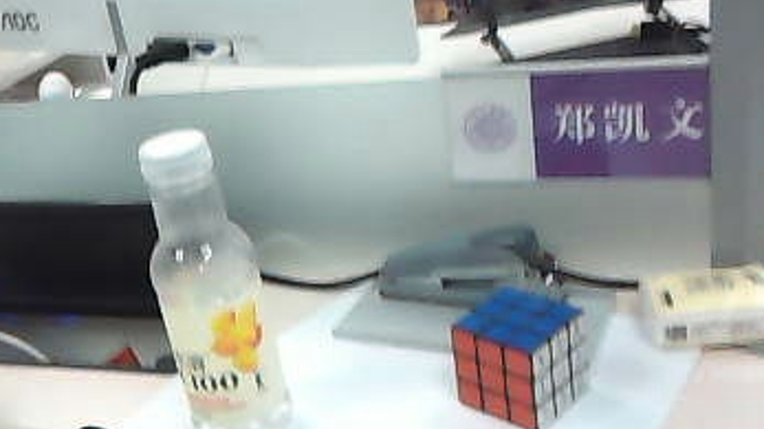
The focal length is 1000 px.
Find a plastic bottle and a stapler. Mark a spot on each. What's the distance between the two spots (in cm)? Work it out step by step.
Plastic bottle: pixel (208, 284), depth ≈ 58.4 cm
Stapler: pixel (452, 271), depth ≈ 72.9 cm
Offset in the image plane ≈ 16.8 cm
Depth offset = 72.9 - 58.4 = 14.5 cm
Straight-line distance = √(offset in the image plane² + depth offset²) = √(16.8² + 14.5²) = 22.2 cm
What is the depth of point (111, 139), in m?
0.832
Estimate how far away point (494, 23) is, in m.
1.050
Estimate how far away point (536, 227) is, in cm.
73.3
